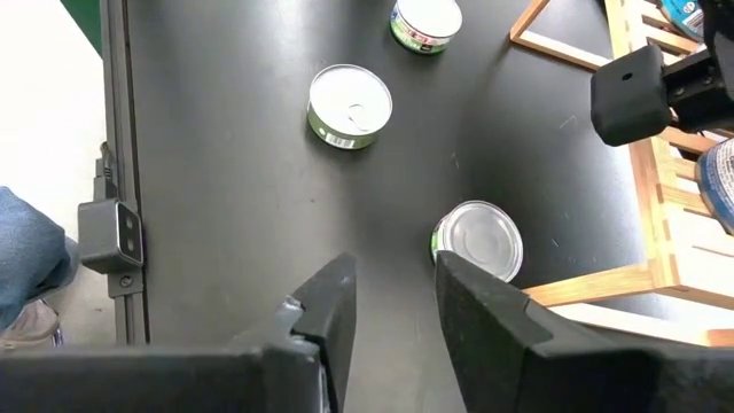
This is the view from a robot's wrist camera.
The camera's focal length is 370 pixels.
Between the point at (707, 32) and the point at (135, 170), the one that comes first in depth is the point at (707, 32).
Seen from the camera, of the point at (171, 219) and the point at (218, 80) the further one is the point at (218, 80).
Along the camera's viewing axis, the point at (132, 93) is 14.4 inches out.
